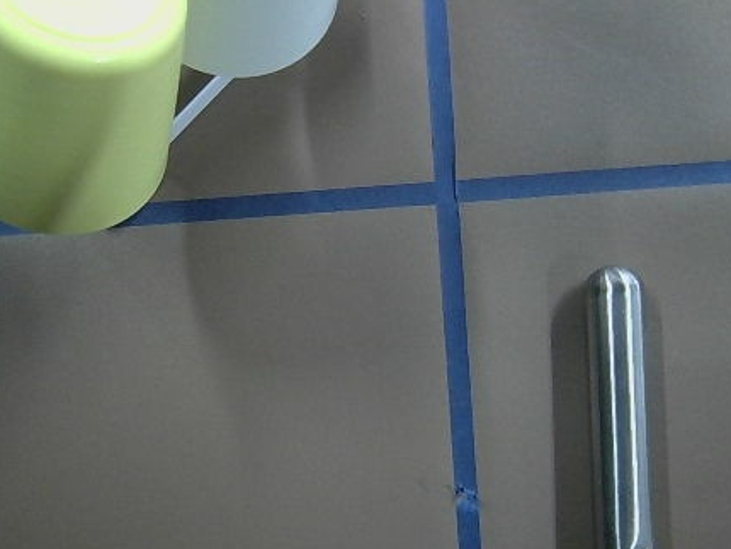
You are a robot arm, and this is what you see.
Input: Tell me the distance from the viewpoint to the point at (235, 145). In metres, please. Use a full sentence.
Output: Seen from the camera, the point at (235, 145) lies at a depth of 0.348 metres.
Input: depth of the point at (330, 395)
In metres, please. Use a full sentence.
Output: The estimated depth of the point at (330, 395) from the camera is 0.345 metres.
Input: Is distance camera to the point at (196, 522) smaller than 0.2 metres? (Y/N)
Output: N
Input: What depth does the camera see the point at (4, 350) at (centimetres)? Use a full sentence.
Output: Measured from the camera, the point at (4, 350) is 34.3 centimetres away.
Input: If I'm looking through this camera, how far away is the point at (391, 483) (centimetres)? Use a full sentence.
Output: The range from the camera to the point at (391, 483) is 34.4 centimetres.
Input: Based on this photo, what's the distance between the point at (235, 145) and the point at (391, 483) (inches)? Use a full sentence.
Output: Measured in 3D, the distance from the point at (235, 145) to the point at (391, 483) is 6.4 inches.
